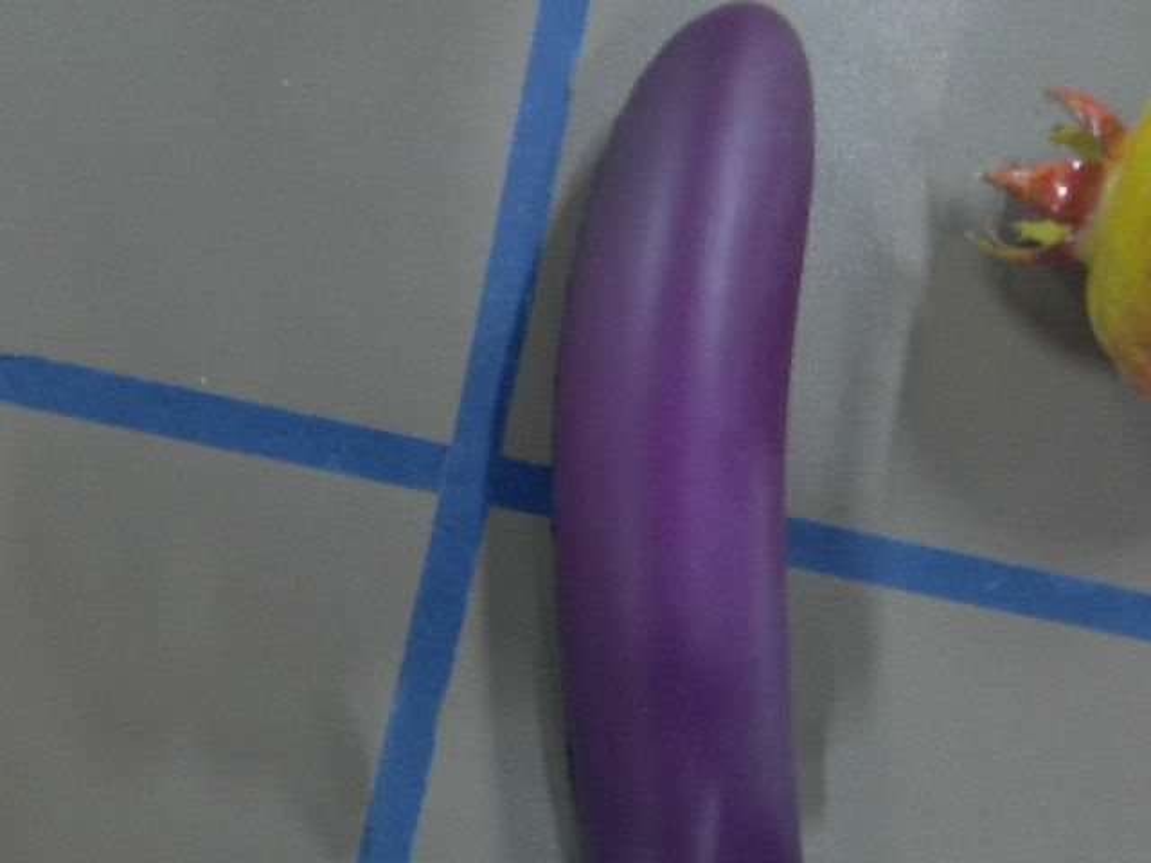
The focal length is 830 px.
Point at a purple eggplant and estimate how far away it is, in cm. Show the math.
Pixel: (689, 256)
Edge pixels: (557, 431), (785, 435)
Size in the image = sqrt((785 - 557)**2 + (435 - 431)**2) = 228 px
Actual size ~ 3.7 cm
Depth = focal length * actual size / size in the image = 830 * 3.7 / 228 = 13.5 cm
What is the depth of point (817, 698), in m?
0.167
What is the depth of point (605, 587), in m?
0.131
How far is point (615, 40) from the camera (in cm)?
16.7
